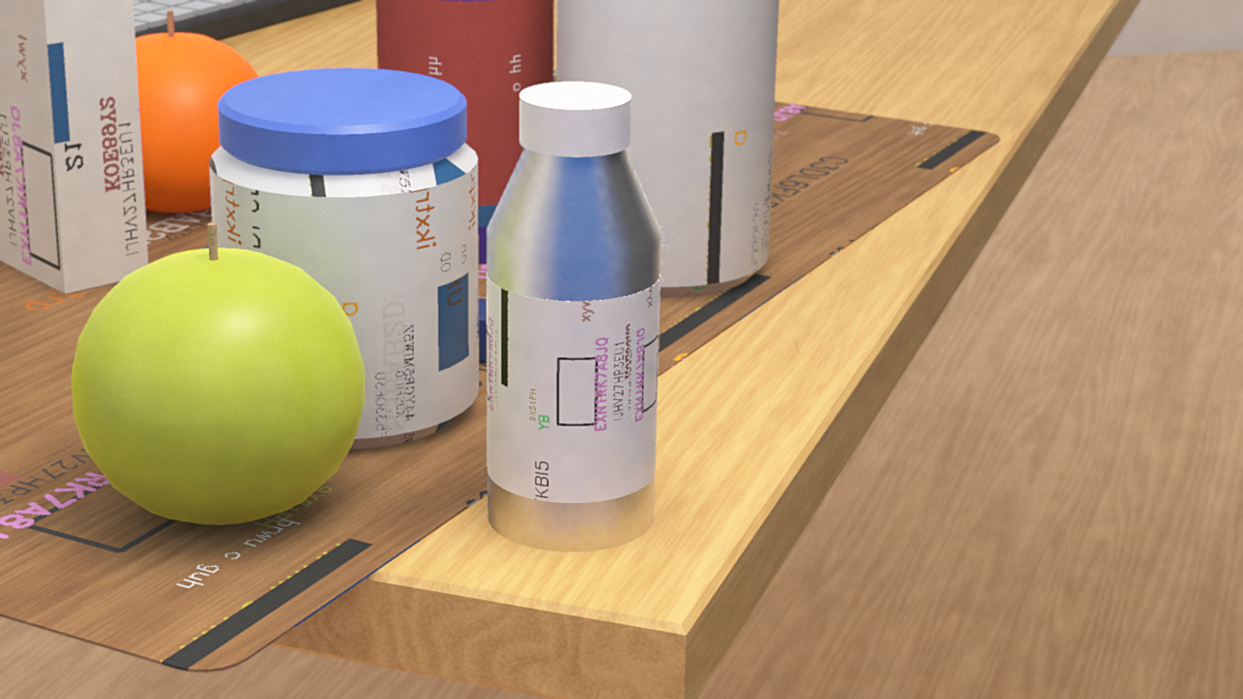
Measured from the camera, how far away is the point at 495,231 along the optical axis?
0.615 meters

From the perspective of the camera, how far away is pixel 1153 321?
2990 millimetres

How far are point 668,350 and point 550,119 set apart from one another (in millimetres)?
195

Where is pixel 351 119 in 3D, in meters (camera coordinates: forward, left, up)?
(0.665, 0.079, 0.067)

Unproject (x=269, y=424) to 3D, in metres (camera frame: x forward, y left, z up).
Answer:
(0.607, 0.094, -0.020)

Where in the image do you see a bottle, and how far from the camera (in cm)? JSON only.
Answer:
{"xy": [572, 329], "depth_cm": 60.9}

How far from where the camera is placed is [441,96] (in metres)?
0.693

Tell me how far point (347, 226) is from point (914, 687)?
1.471 m

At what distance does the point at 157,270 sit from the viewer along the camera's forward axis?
62.4 cm

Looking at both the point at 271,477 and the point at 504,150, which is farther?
the point at 504,150

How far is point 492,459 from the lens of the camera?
638mm

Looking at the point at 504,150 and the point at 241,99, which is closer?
the point at 241,99

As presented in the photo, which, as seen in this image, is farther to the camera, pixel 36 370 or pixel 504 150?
pixel 504 150

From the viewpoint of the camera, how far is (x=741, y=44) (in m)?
0.804

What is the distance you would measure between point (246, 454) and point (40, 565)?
66mm

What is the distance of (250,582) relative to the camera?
60.9 centimetres

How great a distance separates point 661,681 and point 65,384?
9.89 inches

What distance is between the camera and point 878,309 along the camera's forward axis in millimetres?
828
